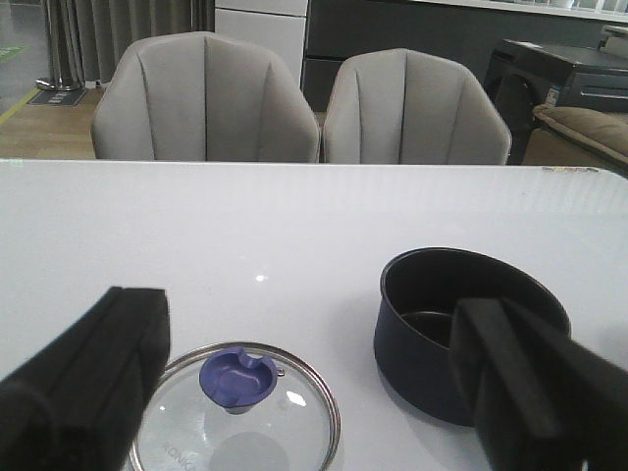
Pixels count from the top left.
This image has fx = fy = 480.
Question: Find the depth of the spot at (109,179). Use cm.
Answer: 77.5

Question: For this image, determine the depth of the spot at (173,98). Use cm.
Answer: 104.4

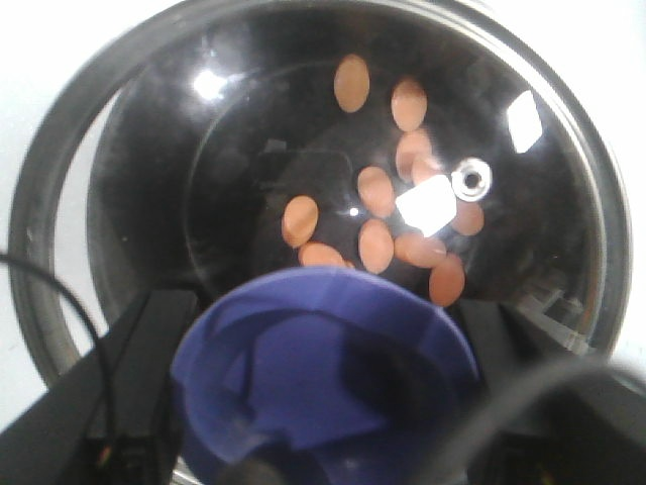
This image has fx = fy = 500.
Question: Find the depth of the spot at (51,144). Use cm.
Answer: 14.0

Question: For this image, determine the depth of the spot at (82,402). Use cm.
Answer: 7.2

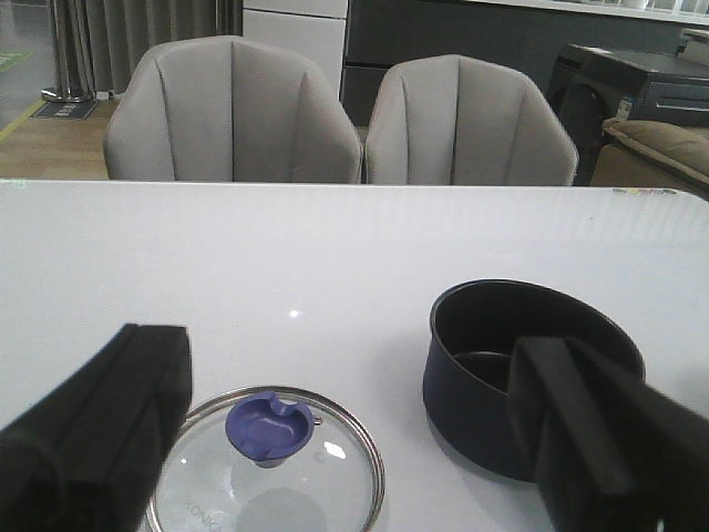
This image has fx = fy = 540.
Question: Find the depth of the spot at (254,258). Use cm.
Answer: 68.4

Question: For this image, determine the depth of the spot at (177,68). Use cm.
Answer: 101.6

